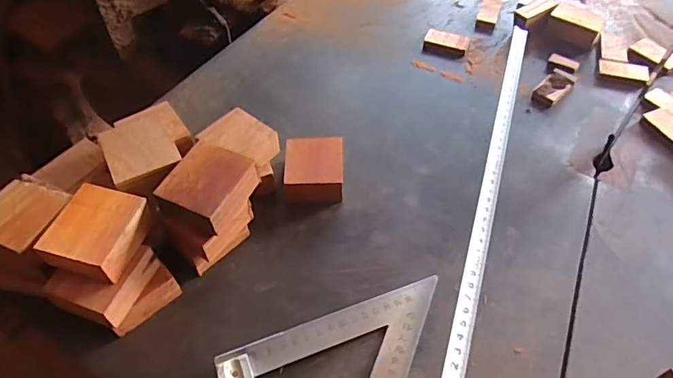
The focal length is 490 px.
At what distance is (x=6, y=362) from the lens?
1116 millimetres

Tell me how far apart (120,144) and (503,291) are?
346 mm

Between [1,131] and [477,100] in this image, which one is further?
[1,131]

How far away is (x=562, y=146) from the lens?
0.52m

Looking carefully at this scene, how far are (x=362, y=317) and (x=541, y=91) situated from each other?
0.34 metres

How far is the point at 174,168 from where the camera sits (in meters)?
0.39

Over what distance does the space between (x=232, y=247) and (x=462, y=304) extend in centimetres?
20.5

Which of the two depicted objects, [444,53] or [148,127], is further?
[444,53]

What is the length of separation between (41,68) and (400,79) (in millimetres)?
846

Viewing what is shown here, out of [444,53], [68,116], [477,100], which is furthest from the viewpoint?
[68,116]

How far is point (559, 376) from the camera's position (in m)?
0.37

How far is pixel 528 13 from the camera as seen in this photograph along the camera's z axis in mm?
619

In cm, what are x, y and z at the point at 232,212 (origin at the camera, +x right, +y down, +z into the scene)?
(-8.3, 1.9, 39.0)

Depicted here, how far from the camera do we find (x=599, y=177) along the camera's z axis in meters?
0.49

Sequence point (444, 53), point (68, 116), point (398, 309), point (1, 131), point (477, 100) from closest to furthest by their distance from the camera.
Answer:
point (398, 309)
point (477, 100)
point (444, 53)
point (1, 131)
point (68, 116)

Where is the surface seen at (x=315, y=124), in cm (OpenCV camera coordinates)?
(-2.2, -7.0, 52.6)

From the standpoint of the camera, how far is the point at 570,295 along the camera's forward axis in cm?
40.8

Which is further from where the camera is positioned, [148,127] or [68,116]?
[68,116]

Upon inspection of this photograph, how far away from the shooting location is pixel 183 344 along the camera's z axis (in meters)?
0.38

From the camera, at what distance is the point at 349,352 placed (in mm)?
382

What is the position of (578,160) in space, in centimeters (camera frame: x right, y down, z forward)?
(25.0, -3.0, 50.1)

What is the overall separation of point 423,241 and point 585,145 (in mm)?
220

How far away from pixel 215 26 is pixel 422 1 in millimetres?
313
